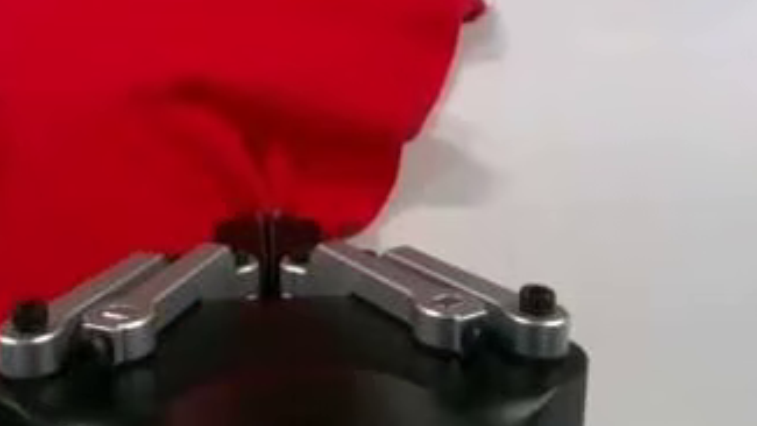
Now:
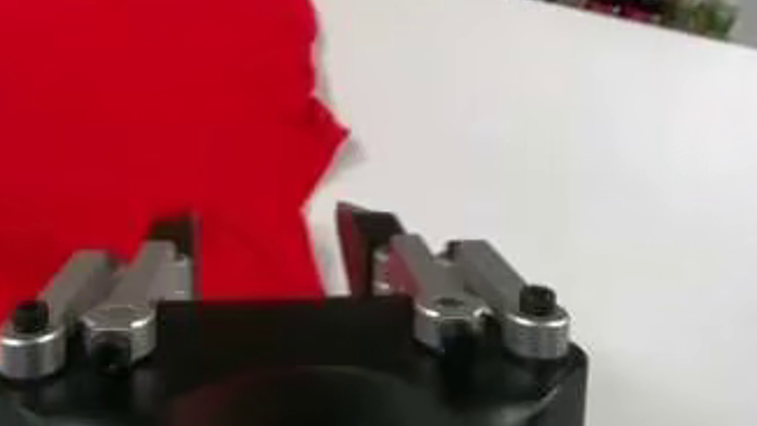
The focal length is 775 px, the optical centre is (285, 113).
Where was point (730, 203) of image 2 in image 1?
out of view
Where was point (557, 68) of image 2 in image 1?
out of view
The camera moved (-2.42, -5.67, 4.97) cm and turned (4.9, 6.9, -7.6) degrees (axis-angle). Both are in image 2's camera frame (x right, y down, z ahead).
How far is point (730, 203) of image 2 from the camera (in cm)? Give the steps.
Match in image 1: out of view, so can't triangulate
Depth ≈ 40.0 cm
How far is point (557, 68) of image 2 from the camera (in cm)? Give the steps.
Match in image 1: out of view, so can't triangulate
Depth ≈ 50.0 cm
